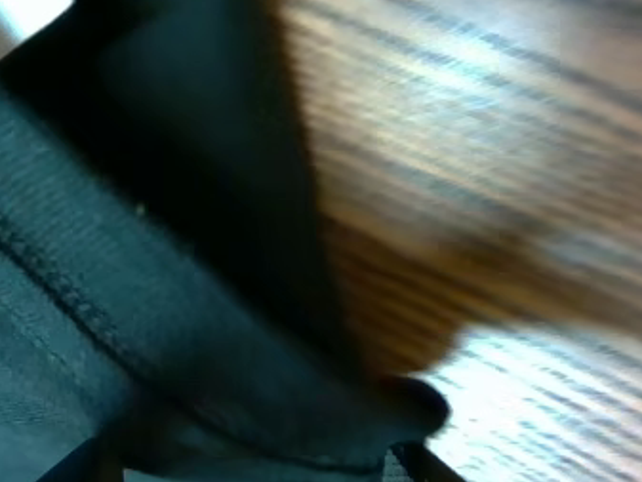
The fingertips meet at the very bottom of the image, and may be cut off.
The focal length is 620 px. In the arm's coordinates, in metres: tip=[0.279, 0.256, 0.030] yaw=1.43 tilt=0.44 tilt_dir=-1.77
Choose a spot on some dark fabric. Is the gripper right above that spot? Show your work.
Dark fabric: at (71, 319)
Spot straight below the gripper: (300, 396)
Gap right in the picture ≈ -0.037 m
Gap up in the picture ≈ 0.015 m
Picture right, in the arm's axes = (cos(yaw), sin(yaw)) = (cos(1.43), sin(1.43)) = (0.140, 0.990)
Picture up, in the arm's axes = (-sin(yaw), cos(yaw)) = (-0.990, 0.140)
Move = gap right × picture right + gap up × picture up = -0.037 × (0.140, 0.990) + 0.015 × (-0.990, 0.140) = (-0.020, -0.035) m
Target = tip + move = (0.279, 0.256) + (-0.020, -0.035) = (0.259, 0.221) m
Distance to move = √((-0.020)² + (-0.035)²) = 0.040 m
Lined up (within 0.02 m)? 0.040 ≥ 0.02, so no
